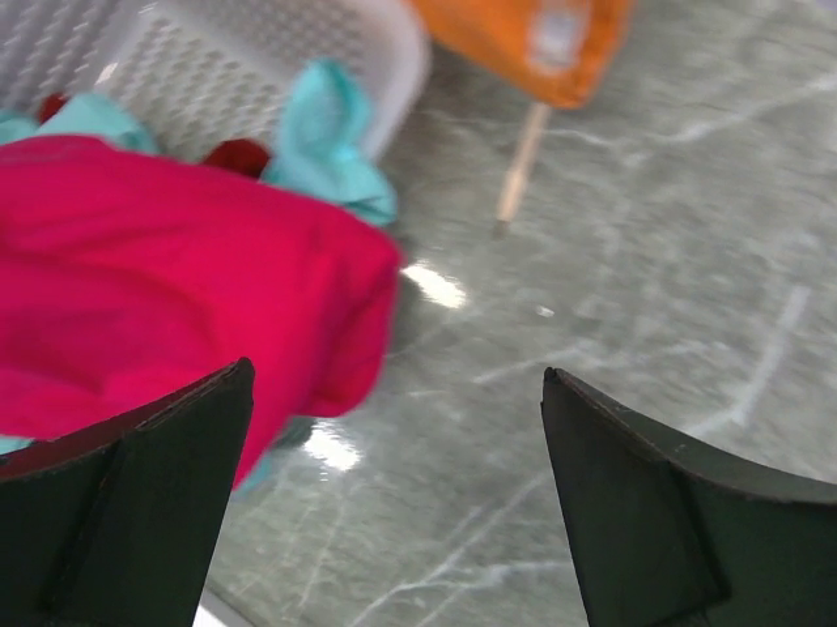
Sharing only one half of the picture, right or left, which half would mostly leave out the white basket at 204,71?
right
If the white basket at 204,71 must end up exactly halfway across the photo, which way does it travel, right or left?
right
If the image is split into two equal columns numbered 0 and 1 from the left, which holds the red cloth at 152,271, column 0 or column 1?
column 0
